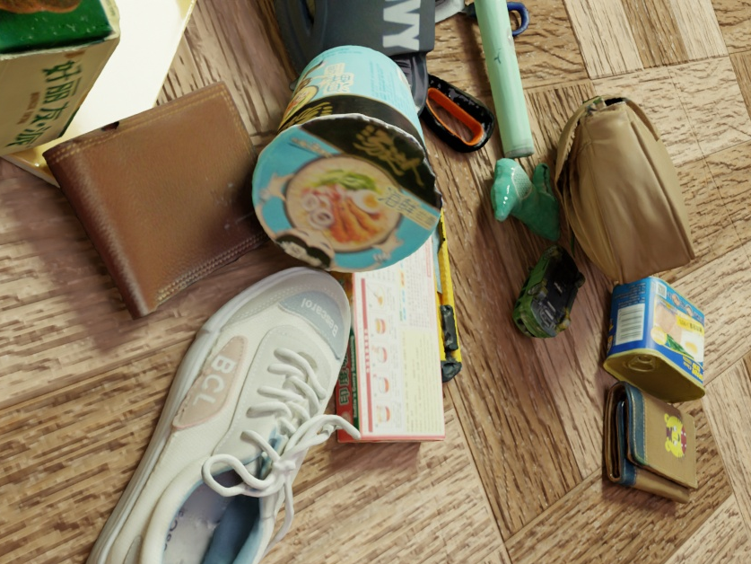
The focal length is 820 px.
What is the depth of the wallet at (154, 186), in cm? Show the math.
Edge pixels: (89, 238), (253, 144)
Actual span ≈ 10.8 cm
Apparent span = √((253 - 89)² + (238 - 144)²) = 189 px
Depth = focal length · actual span / apparent span = 820 · 10.8 / 189 = 46.9 cm
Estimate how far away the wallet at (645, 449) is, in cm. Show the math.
Edge pixels: (617, 382), (687, 501)
Actual span ≈ 12.5 cm
Apparent span = √((687 - 617)² + (501 - 382)²) = 138 px
Depth = focal length · actual span / apparent span = 820 · 12.5 / 138 = 74.3 cm
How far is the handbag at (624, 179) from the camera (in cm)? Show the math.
Edge pixels: (590, 98), (649, 276)
Actual span ≈ 15.4 cm
Apparent span = √((649 - 590)² + (276 - 98)²) = 188 px
Depth = focal length · actual span / apparent span = 820 · 15.4 / 188 = 67.2 cm
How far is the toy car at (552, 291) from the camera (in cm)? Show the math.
Edge pixels: (566, 250), (528, 336)
Actual span ≈ 7.7 cm
Apparent span = √((566 - 528)² + (336 - 250)²) = 94 px
Depth = focal length · actual span / apparent span = 820 · 7.7 / 94 = 67.2 cm
